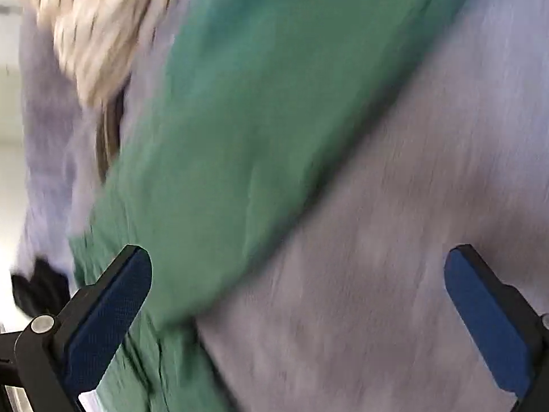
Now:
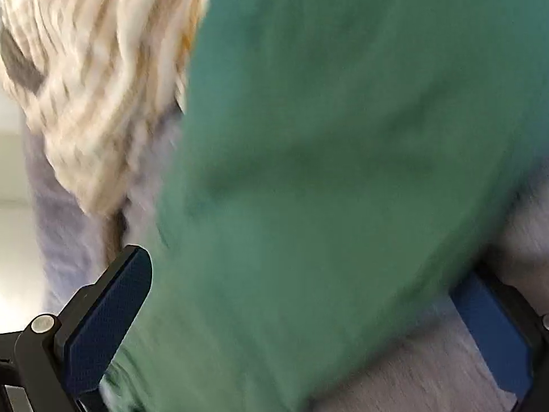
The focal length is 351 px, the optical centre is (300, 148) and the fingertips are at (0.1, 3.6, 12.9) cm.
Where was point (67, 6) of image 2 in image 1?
out of view
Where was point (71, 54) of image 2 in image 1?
out of view
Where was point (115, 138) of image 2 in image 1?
out of view
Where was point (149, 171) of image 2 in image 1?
[162, 35]
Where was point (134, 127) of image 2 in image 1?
out of view
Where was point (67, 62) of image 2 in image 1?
out of view
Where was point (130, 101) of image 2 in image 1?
out of view
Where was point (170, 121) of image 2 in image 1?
out of view
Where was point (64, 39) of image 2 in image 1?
out of view
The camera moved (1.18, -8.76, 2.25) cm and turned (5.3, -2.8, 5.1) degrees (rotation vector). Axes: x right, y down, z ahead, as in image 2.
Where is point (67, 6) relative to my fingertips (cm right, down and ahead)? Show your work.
Same point in image 1: out of view, so can't triangulate
Depth ≈ 19.8 cm
Right of the camera ≈ -16.9 cm
Down from the camera ≈ -10.3 cm
Offset = (right, down, depth) - fingertips = (-16.9, -10.3, 19.8) - (0.1, 3.6, 12.9) = (-17.0, -13.9, 6.9) cm
Would the fingertips close on that exact spot? no
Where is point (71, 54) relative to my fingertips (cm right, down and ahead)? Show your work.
Same point in image 1: out of view, so can't triangulate
Depth ≈ 23.7 cm
Right of the camera ≈ -18.9 cm
Down from the camera ≈ -7.8 cm
Offset = (right, down, depth) - fingertips = (-18.9, -7.8, 23.7) - (0.1, 3.6, 12.9) = (-19.0, -11.4, 10.8) cm
Would the fingertips close on that exact spot? no
